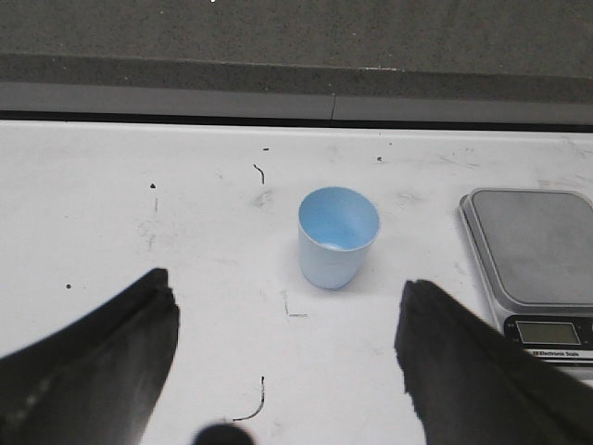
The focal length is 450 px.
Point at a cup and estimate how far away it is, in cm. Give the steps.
Location: (338, 220)
Endpoints: (339, 187), (339, 287)
Size in pixels = 287 - 187 = 100 px
Physical size ≈ 9.9 cm
Distance from the camera = focal length · physical size / size in pixels = 450 · 9.9 / 100 = 44.5 cm
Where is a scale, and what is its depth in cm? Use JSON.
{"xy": [530, 235], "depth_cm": 46.8}
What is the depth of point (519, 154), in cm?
61.0
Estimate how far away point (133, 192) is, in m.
0.52
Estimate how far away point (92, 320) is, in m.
0.09
